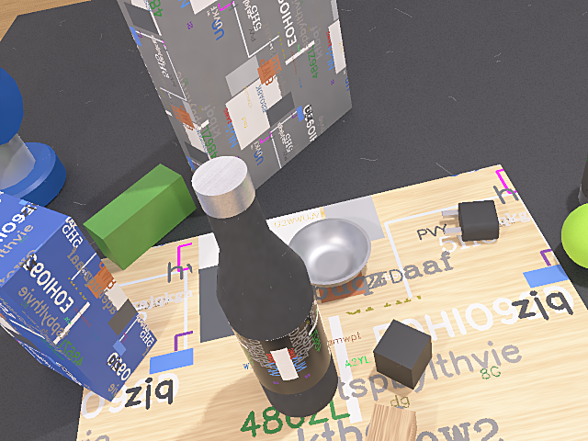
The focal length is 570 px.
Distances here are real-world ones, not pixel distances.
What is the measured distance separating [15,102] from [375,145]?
0.40 metres

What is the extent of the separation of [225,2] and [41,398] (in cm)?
38.4

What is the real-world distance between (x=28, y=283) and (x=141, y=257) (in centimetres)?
21.2

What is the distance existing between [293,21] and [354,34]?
0.27 meters

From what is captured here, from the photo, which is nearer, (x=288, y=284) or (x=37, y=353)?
(x=288, y=284)

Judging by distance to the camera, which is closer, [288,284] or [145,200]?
[288,284]

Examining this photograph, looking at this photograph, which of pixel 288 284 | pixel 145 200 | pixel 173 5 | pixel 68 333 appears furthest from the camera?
pixel 145 200

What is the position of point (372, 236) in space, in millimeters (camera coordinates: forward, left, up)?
(554, -76, -16)

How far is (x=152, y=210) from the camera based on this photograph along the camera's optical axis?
1.917ft

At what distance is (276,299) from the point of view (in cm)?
34.2

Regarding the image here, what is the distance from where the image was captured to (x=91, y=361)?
0.45m

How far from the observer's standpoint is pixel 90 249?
42.4 cm

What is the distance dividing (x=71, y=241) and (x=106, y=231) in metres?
0.15

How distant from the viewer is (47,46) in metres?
0.99

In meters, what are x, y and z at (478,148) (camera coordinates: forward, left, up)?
(0.611, -0.196, 0.077)

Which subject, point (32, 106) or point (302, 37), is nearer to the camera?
point (302, 37)

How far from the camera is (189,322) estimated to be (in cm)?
52.7

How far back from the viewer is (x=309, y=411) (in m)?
0.44

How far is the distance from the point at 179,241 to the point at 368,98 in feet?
0.96

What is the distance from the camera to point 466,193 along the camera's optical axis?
568mm

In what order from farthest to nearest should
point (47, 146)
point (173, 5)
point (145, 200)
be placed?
1. point (47, 146)
2. point (145, 200)
3. point (173, 5)

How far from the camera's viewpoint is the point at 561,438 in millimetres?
398

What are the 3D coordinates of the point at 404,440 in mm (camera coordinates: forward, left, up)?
(389, -75, -149)
